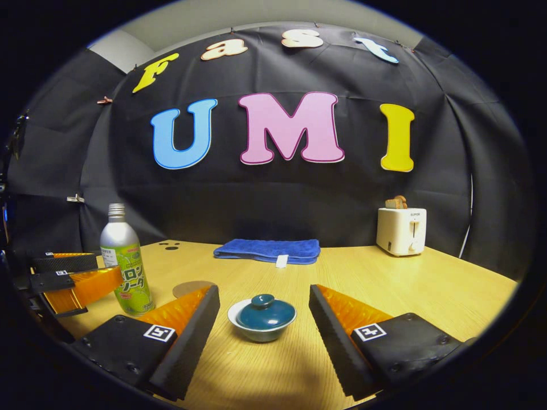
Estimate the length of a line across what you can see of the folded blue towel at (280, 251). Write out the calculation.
Actual size ≈ 36.3 cm
Opposite edges: (213, 251), (320, 251)
Size in pixels = 320 − 213 = 107 px
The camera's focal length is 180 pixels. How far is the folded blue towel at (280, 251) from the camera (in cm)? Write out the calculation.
Depth = focal length × actual size / size in pixels = 180 × 36.3 / 107 = 61.1 cm
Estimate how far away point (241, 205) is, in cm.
71.9
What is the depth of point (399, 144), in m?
0.512
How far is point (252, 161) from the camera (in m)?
0.660
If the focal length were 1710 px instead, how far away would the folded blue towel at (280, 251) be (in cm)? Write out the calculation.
Depth = focal length × actual size / size in pixels = 1710 × 36.3 / 107 = 580.1 cm
